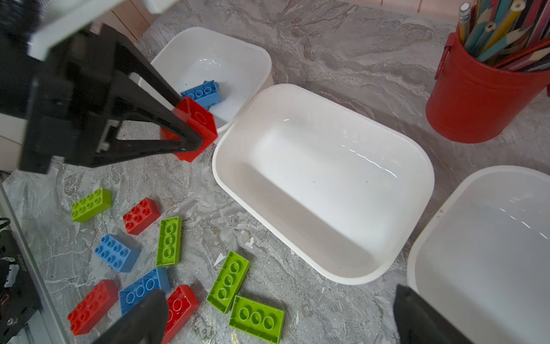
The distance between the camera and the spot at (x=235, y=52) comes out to 452 mm.
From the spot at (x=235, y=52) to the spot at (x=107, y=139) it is 352 mm.
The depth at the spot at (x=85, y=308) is 347 mm.
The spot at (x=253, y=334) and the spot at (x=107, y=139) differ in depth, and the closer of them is the spot at (x=107, y=139).
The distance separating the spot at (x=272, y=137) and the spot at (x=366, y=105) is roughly 152 mm.
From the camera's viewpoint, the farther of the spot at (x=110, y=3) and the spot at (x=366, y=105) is the spot at (x=366, y=105).
